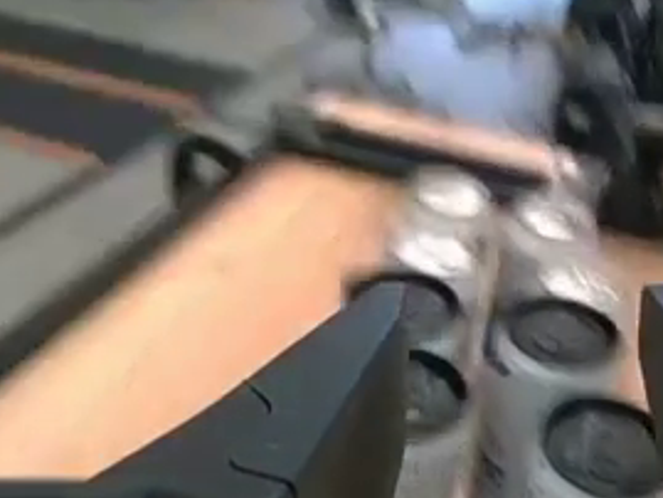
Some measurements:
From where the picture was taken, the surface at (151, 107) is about 317.9 cm away.
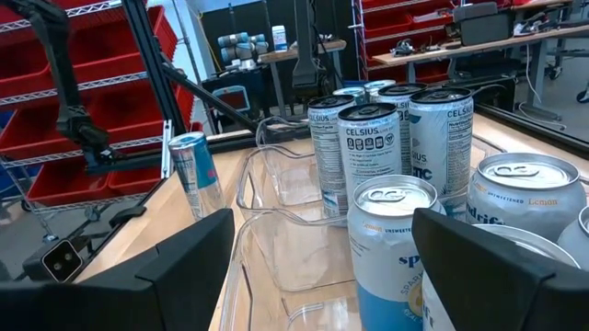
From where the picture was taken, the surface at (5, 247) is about 230.9 cm away.
